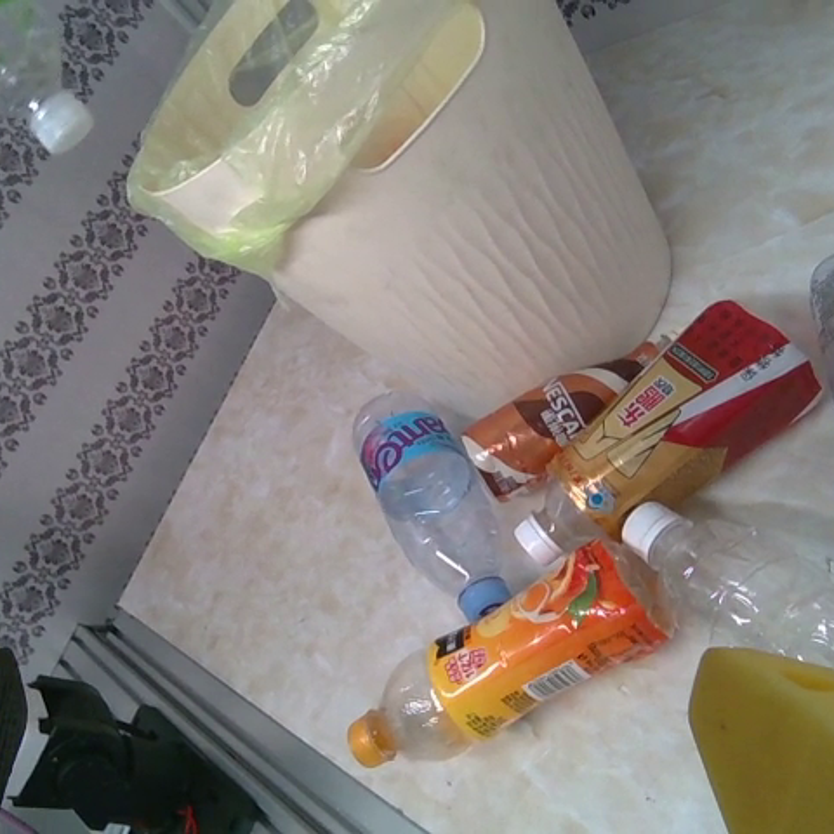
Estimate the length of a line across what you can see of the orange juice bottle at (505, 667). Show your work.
Physical span ≈ 5.4 cm
Edges: (480, 620), (529, 711)
Apparent span = √((529 - 480)² + (711 - 620)²) = 103 px
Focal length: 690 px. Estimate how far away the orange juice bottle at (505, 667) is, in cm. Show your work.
Depth = focal length × physical span / apparent span = 690 × 5.4 / 103 = 36.2 cm
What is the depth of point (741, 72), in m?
0.54
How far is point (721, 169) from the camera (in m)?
0.51
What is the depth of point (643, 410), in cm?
37.7
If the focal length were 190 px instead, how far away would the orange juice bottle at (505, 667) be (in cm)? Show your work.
Depth = focal length × physical span / apparent span = 190 × 5.4 / 103 = 10.0 cm
